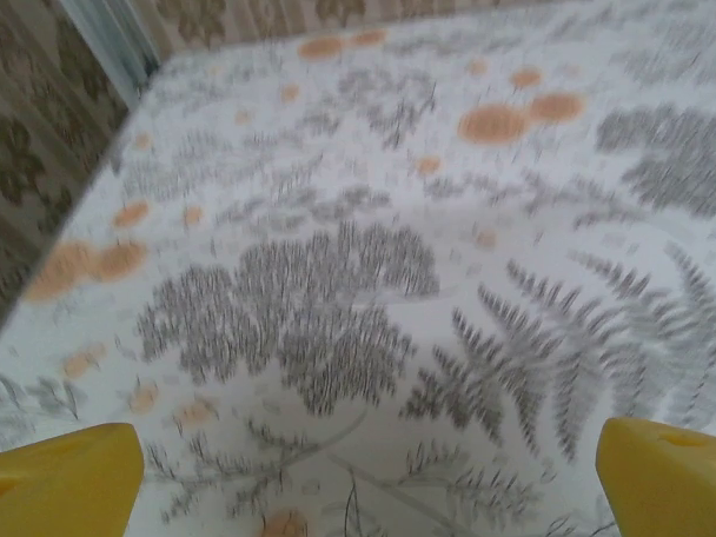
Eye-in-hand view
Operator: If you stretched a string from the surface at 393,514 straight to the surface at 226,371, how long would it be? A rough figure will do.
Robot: 10 centimeters
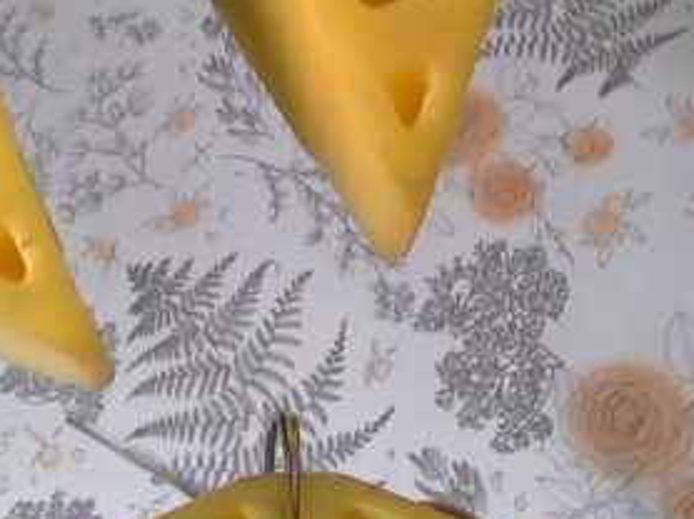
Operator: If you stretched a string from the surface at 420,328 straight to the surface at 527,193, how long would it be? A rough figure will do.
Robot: 7 centimeters
